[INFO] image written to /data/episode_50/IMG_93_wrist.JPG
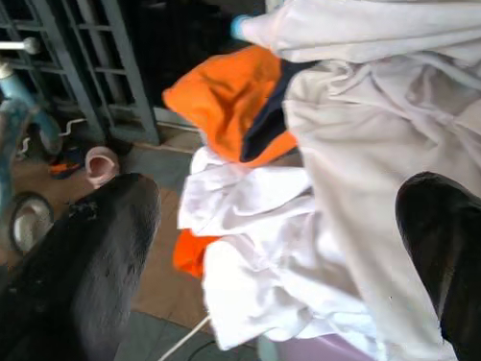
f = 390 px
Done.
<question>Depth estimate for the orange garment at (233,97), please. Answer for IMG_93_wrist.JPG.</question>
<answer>~0.405m</answer>
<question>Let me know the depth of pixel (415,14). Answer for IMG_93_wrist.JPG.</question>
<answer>~0.237m</answer>
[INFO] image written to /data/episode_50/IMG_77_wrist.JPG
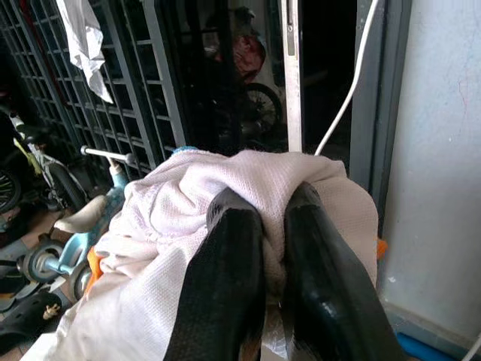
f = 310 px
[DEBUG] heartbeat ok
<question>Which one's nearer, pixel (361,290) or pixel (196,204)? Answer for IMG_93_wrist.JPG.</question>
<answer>pixel (361,290)</answer>
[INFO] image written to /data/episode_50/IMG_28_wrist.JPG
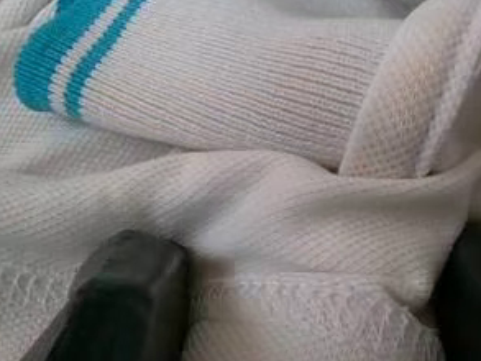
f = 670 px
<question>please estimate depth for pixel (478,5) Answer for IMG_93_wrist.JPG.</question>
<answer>~0.228m</answer>
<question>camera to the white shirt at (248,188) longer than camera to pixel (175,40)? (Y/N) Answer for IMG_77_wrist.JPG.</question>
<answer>N</answer>
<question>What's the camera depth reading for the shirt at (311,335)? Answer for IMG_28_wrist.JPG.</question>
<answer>~0.078m</answer>
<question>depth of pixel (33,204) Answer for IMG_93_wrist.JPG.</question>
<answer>~1.044m</answer>
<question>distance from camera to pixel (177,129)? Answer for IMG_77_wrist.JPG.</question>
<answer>~1.127m</answer>
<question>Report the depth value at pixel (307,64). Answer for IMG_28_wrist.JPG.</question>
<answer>~0.086m</answer>
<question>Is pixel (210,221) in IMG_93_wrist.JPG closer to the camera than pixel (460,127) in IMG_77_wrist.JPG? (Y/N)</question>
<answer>Y</answer>
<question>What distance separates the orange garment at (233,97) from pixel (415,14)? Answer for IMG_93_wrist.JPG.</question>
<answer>~0.205m</answer>
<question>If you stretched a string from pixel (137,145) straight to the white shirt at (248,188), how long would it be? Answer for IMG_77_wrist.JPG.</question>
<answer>~1.373m</answer>
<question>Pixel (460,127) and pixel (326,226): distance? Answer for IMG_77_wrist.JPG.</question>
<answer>~0.685m</answer>
